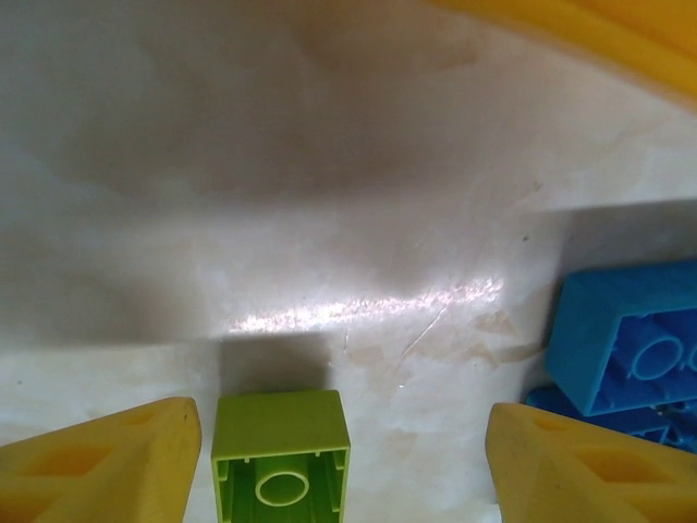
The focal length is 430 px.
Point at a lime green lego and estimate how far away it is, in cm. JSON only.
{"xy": [281, 446], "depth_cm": 9.8}
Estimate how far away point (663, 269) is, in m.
0.114
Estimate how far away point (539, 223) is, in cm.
10.8
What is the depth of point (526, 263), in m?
0.113
